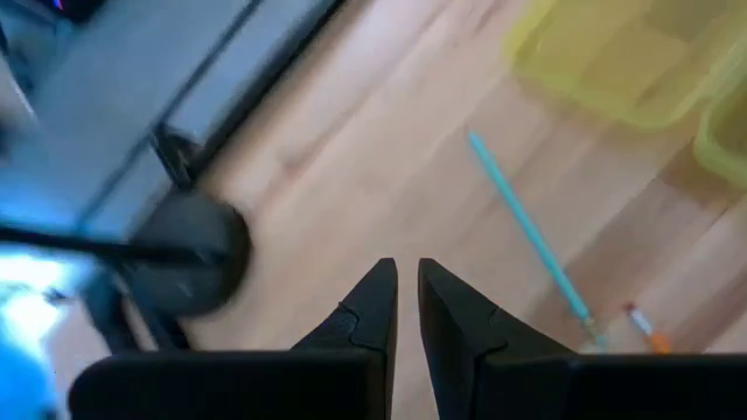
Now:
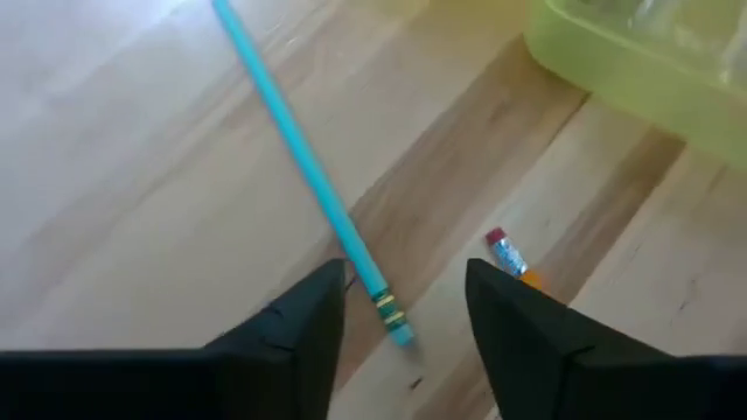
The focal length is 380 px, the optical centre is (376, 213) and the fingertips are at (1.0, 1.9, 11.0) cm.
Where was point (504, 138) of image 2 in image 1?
[671, 223]
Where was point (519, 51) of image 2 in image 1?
[687, 157]
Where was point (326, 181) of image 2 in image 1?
[547, 248]
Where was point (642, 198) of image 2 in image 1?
out of view
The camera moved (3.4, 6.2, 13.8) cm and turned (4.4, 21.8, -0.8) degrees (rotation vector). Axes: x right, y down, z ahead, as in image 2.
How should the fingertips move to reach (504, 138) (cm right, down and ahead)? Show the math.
Match in image 1: (671, 223)
Lens distortion: small
With the camera's turn undone = (671, 223) rotated by (-4.4, -21.8, 0.8) degrees = (486, 251)
Disparity in y = 251 - 138 = 113 px
Pixels from centre = 251 - 213 = 38 px
Depth = (focal length · move down - pixels from centre · move ahead) / disparity = (380 · 6.2 - 38 · 13.8) / 113 = (2356 - 524.4) / 113 = 1831.6 / 113 = 16.2 cm
Right of the camera = (x - centre x) · depth / focal length = (504 - 376) · 16.2 / 380 = 5.5 cm
Down from the camera = (y - centre y) · depth / focal length = (138 - 213) · 16.2 / 380 = -3.2 cm
Offset = (right, down, depth) - fingertips = (5.5, -3.2, 16.2) - (1.0, 1.9, 11.0) = (4.5, -5.1, 5.2) cm
Would closing now pinch that exact spot? no
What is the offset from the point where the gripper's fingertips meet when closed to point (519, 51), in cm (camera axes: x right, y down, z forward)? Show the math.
Match in image 1: (687, 157)
Lens distortion: small
With the camera's turn undone = (687, 157) rotated by (-4.4, -21.8, 0.8) degrees = (495, 197)
Disparity in y = 197 - 51 = 146 px
Pixels from centre = 197 - 213 = -16 px
Depth = (focal length · move down - pixels from centre · move ahead) / disparity = (380 · 6.2 - (-16) · 13.8) / 146 = (2356 - (-220.8)) / 146 = 2576.8 / 146 = 17.6 cm
Right of the camera = (x - centre x) · depth / focal length = (519 - 376) · 17.6 / 380 = 6.6 cm
Down from the camera = (y - centre y) · depth / focal length = (51 - 213) · 17.6 / 380 = -7.5 cm
Offset = (right, down, depth) - fingertips = (6.6, -7.5, 17.6) - (1.0, 1.9, 11.0) = (5.6, -9.4, 6.6) cm
Would closing now pinch that exact spot? no
